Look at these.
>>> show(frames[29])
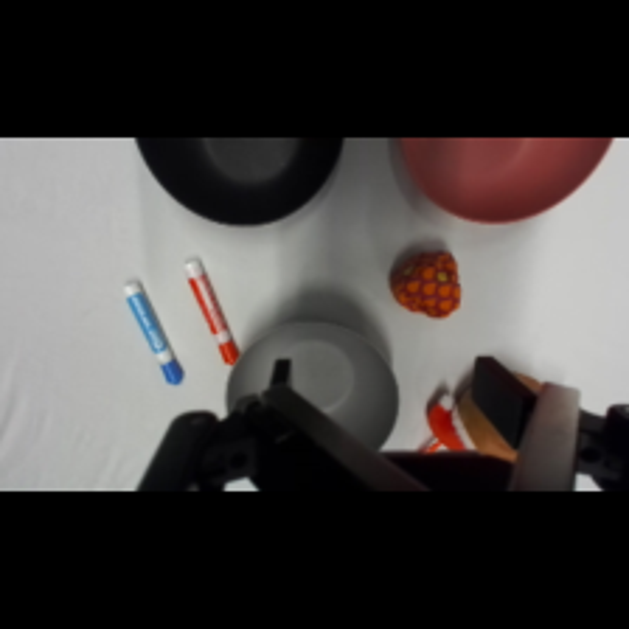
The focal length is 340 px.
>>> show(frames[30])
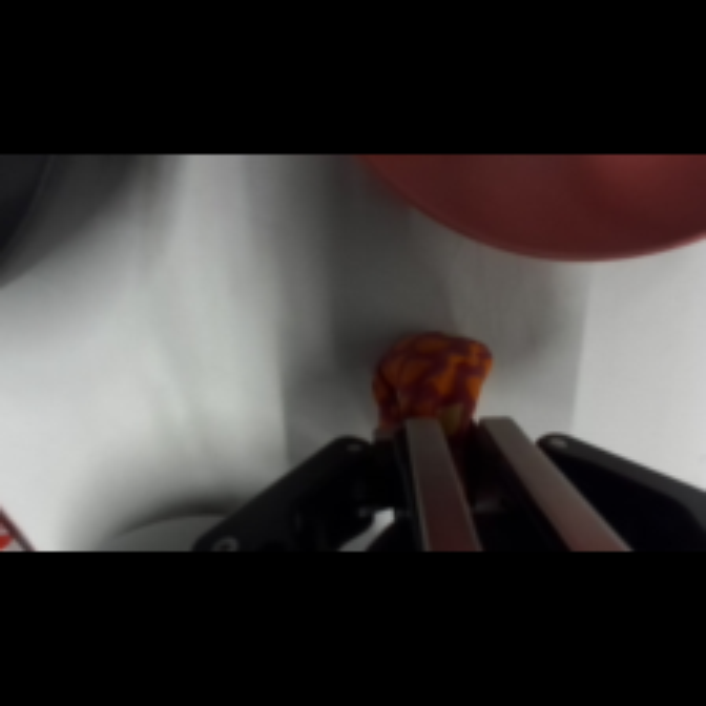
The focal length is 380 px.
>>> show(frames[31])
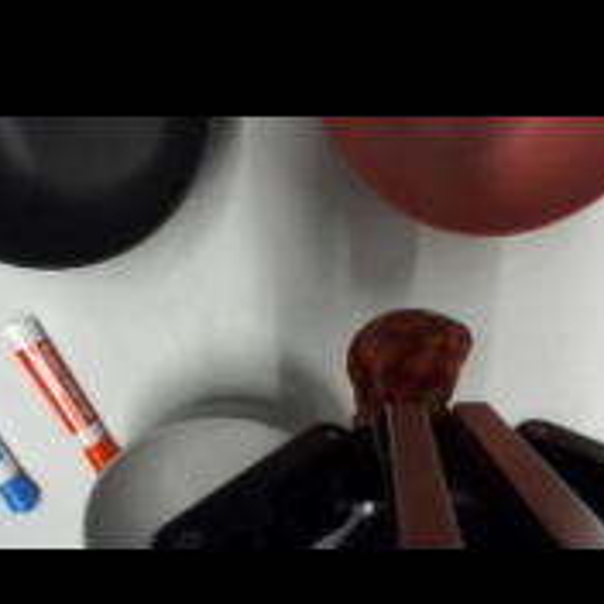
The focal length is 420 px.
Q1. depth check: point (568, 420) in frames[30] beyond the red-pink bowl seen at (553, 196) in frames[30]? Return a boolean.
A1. True

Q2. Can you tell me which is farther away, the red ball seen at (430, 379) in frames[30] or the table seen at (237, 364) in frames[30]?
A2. the table

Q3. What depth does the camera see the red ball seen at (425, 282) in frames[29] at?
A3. Roughly 308 millimeters.

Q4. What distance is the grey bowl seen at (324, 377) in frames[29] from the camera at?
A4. 392 millimeters, roughly.

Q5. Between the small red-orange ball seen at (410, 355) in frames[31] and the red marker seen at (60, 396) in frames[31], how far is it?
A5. Approximately 246 millimeters.

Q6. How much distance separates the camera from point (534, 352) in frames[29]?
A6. That's 383 millimeters.

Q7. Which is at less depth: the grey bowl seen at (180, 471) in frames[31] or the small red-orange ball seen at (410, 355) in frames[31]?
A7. The small red-orange ball is closer to the camera.

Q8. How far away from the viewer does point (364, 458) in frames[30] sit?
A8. Depth: 105 millimeters.

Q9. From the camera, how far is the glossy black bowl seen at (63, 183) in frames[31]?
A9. Looks like 261 millimeters.

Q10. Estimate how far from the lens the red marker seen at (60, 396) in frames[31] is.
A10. Somewhere near 276 millimeters.

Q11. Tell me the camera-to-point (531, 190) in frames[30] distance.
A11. Maybe 136 millimeters.

